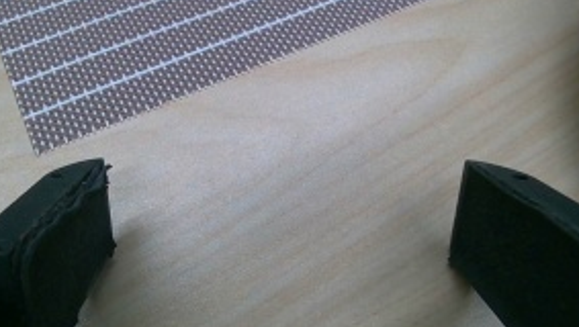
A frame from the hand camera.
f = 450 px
- sensor-to-spot at (x=236, y=121) distance (centimetres): 12.0
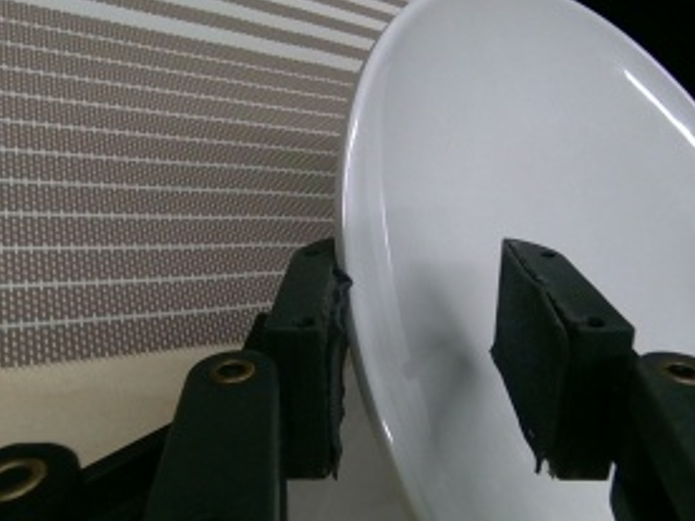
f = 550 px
- sensor-to-spot at (x=232, y=142) distance (centimetres): 23.5
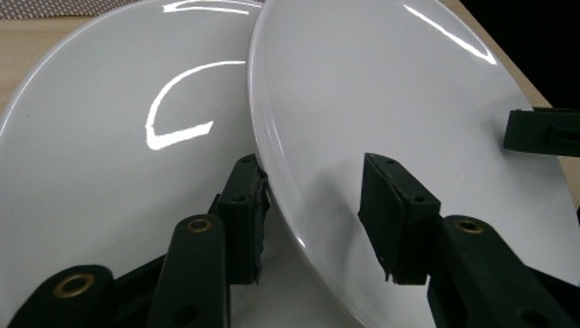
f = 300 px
- sensor-to-spot at (x=278, y=129) distance (centimetres): 10.1
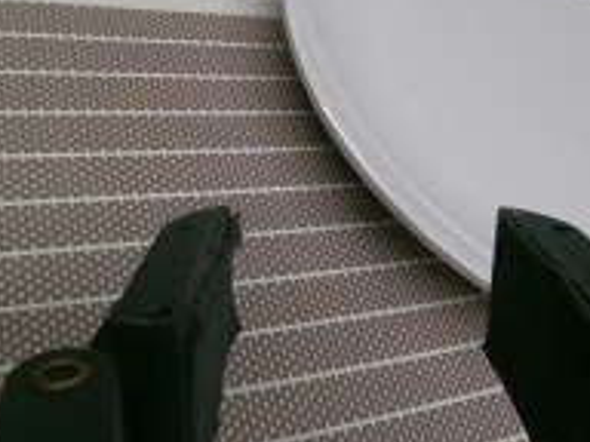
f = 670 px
- sensor-to-spot at (x=259, y=311) distance (centimetres): 16.2
